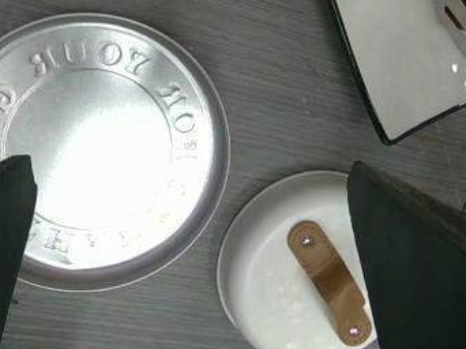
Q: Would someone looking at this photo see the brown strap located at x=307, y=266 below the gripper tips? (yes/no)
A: Yes.
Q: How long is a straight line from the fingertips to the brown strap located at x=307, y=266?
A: It measures 15.0 cm.
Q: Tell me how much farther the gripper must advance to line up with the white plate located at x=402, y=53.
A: 11.4 cm ahead.
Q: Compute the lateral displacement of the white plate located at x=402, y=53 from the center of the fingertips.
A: Something like 10.7 cm to the right.
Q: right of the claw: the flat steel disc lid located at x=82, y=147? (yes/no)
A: No.
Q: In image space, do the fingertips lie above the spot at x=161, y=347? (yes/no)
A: Yes.
